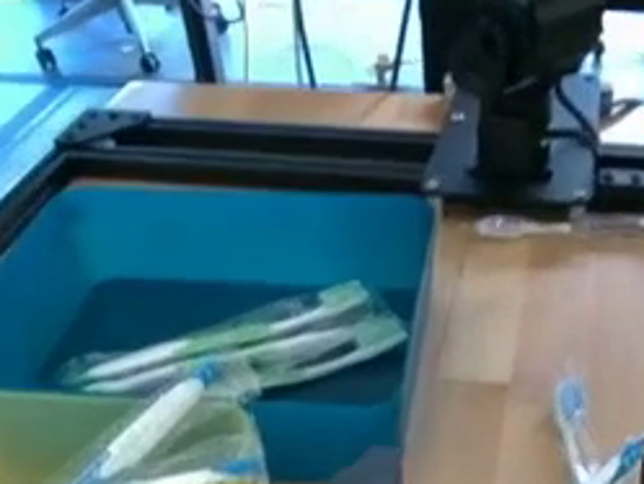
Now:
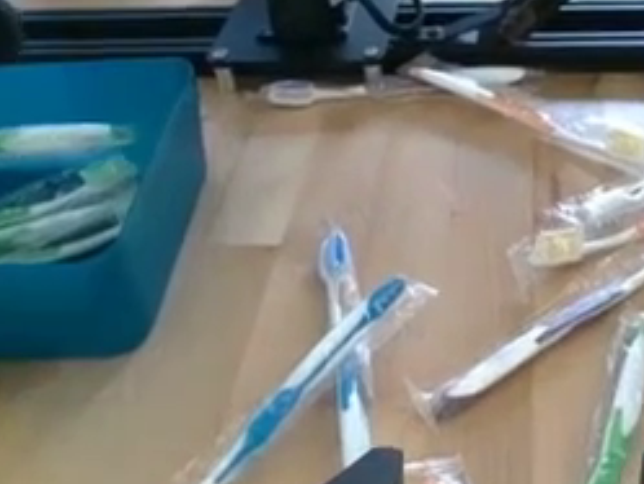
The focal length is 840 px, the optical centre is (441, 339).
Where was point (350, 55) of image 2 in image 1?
[558, 195]
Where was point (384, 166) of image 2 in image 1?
[598, 309]
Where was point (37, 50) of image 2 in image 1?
[258, 164]
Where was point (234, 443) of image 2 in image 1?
out of view
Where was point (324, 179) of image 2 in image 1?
[542, 318]
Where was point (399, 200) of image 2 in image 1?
[618, 346]
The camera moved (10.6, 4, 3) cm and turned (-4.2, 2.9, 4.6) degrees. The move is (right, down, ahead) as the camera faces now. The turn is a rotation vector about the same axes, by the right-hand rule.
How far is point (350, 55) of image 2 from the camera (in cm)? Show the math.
Same point in image 1: (558, 195)
Lens distortion: small
With the camera's turn undone = (558, 195) rotated by (4.2, -2.9, -4.6) degrees = (502, 124)
Parallax in x = 502 - 350 = 152 px
Pixels from centre = 502 - 441 = 61 px
Depth = (focal length × move right - pixels from centre × move ahead) / parallax = (840 × 10.6 - 61 × 3) / 152 = (8904 - 183) / 152 = 8721 / 152 = 57.4 cm
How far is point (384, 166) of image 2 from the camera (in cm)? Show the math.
Same point in image 1: (598, 309)
Lens distortion: small
With the camera's turn undone = (598, 309) rotated by (4.2, -2.9, -4.6) degrees = (550, 237)
Parallax in x = 550 - 384 = 166 px
Pixels from centre = 550 - 441 = 109 px
Depth = (focal length × move right - pixels from centre × move ahead) / parallax = (840 × 10.6 - 109 × 3) / 166 = (8904 - 327) / 166 = 8577 / 166 = 51.7 cm
